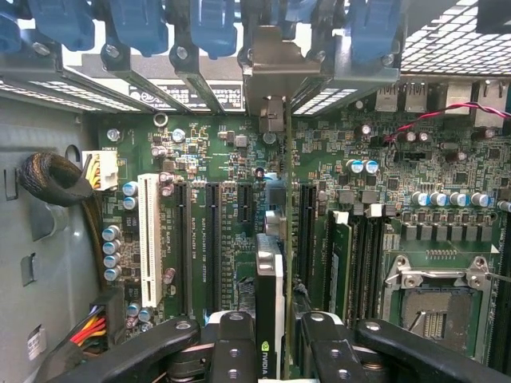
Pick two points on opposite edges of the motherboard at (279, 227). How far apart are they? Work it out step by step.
Physical size: about 27.5 cm
Endpoints: (103, 218), (503, 240)
Apparent size = sqrt((503 - 103)^2 + (240 - 218)^2) = 401 px
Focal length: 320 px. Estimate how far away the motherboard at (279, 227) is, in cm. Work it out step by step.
Distance = focal length * physical size / apparent size = 320 * 27.5 / 401 = 21.9 cm
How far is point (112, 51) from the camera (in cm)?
9.1
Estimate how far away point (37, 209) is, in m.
0.156
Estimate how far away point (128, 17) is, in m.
0.077
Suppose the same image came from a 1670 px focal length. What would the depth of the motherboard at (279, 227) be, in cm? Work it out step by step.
Distance = focal length * physical size / apparent size = 1670 * 27.5 / 401 = 114.5 cm
